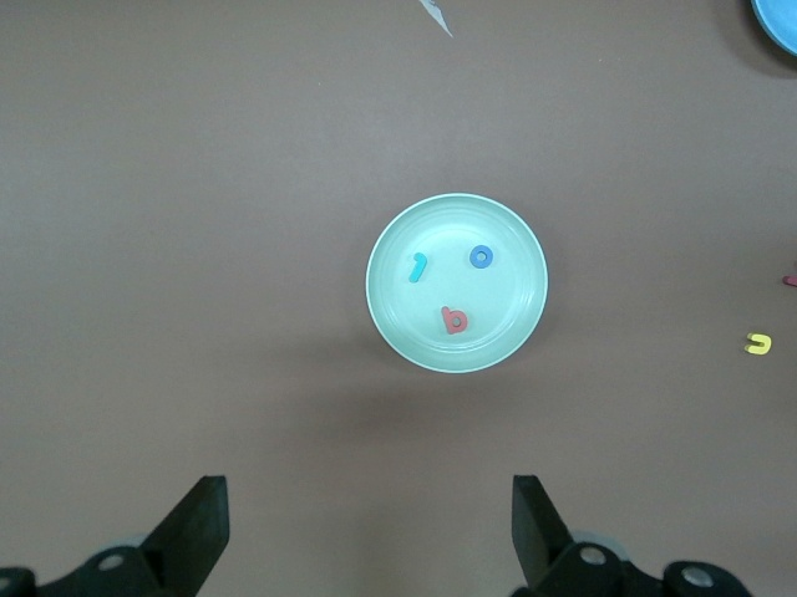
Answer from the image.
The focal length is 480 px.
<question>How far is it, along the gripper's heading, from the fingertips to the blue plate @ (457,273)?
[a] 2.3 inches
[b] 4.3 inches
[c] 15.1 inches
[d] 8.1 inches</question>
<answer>[c]</answer>
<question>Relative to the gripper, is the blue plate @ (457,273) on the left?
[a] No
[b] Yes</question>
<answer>[a]</answer>
